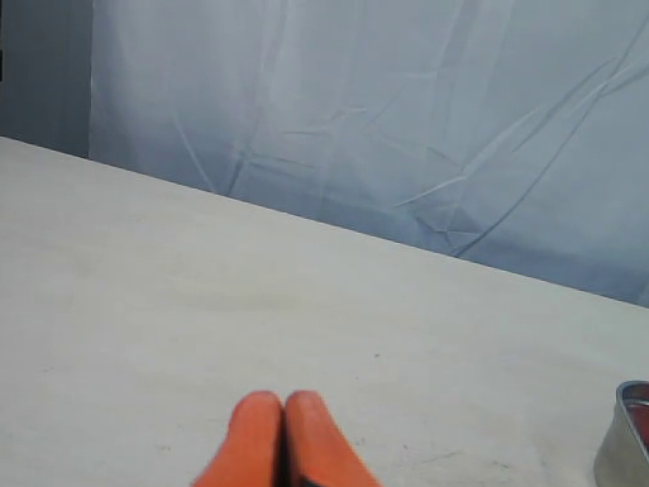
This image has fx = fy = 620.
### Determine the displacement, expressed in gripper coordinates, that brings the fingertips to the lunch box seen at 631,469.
Right 20.3 centimeters, down 16.0 centimeters, forward 19.9 centimeters

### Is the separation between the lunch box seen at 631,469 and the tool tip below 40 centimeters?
Yes

